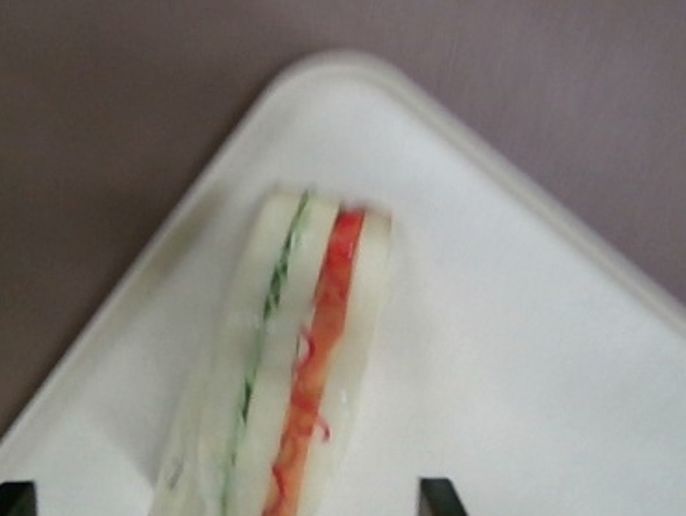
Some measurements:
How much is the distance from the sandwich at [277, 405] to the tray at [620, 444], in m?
About 0.161 m
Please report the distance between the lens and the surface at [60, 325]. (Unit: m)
About 0.285 m
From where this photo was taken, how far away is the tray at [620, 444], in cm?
About 29.9 cm
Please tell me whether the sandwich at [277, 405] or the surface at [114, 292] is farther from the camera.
The surface at [114, 292]
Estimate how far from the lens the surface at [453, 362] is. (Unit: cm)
About 28.8 cm
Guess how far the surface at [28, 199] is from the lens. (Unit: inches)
About 10.6 in
